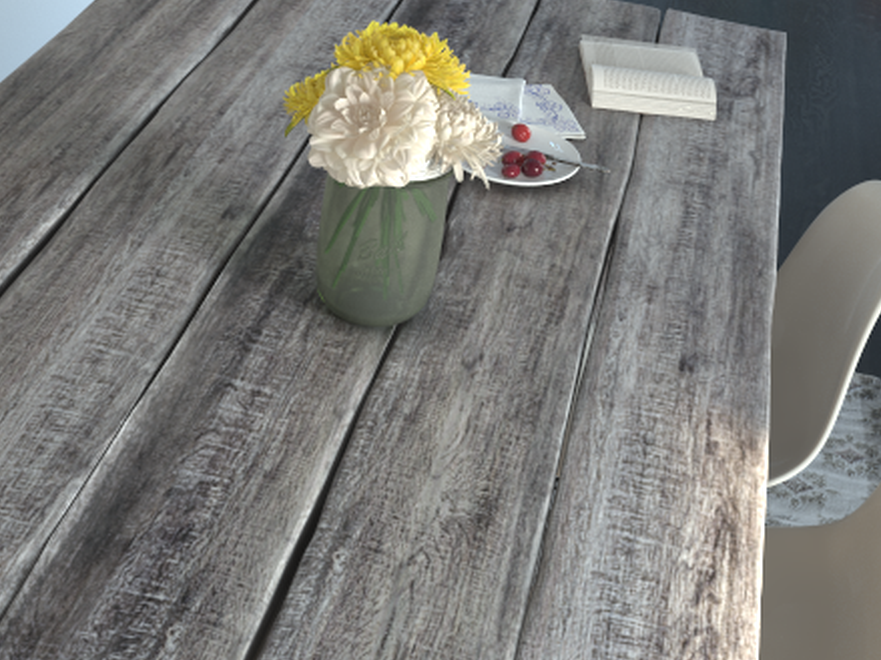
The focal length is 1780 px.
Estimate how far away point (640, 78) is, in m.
2.929
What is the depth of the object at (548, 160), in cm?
258.1
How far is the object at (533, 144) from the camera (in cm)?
258.0
